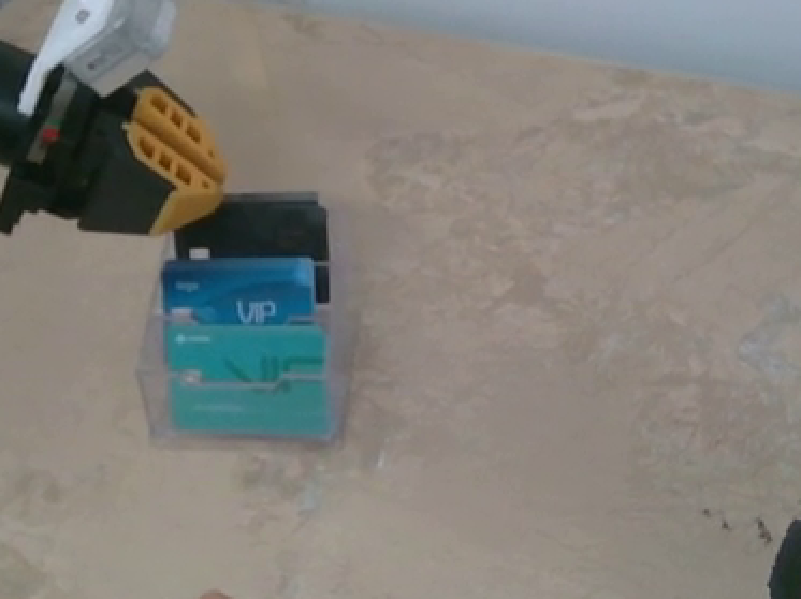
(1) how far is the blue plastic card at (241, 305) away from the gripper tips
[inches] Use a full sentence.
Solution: Measured from the fingertips, the blue plastic card at (241, 305) is 14.8 in away.
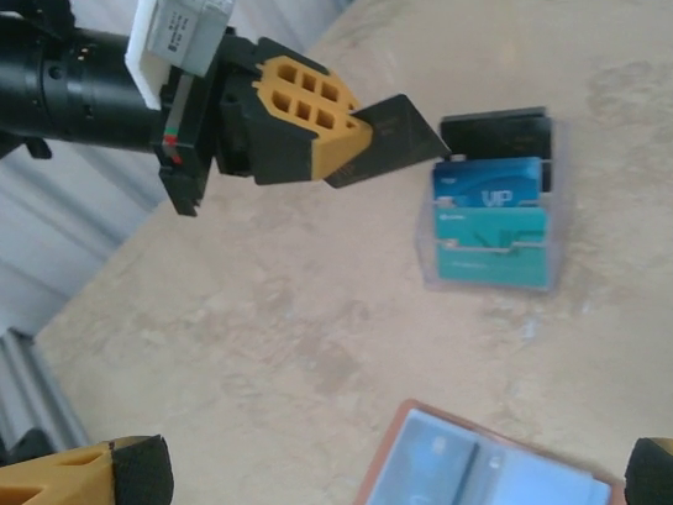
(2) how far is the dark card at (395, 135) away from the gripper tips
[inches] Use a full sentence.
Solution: Measured from the fingertips, the dark card at (395, 135) is 8.1 in away.
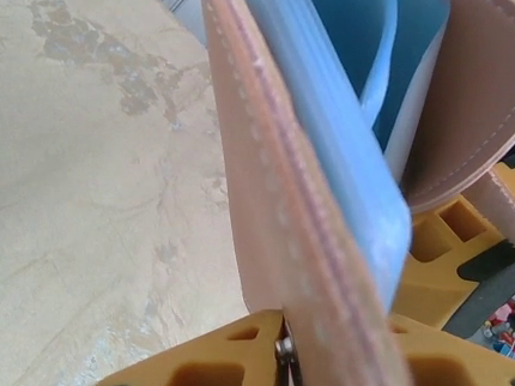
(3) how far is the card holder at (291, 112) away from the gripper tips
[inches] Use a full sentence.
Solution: Measured from the fingertips, the card holder at (291, 112) is 1.9 in away.
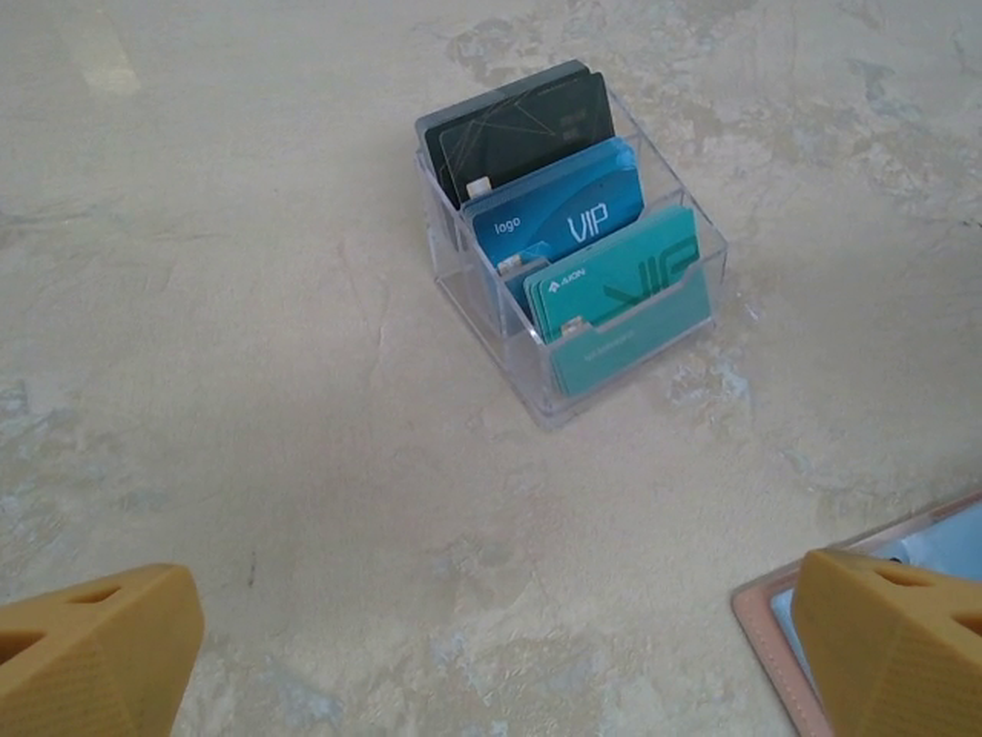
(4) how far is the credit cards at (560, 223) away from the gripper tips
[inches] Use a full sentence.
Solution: Measured from the fingertips, the credit cards at (560, 223) is 7.6 in away.
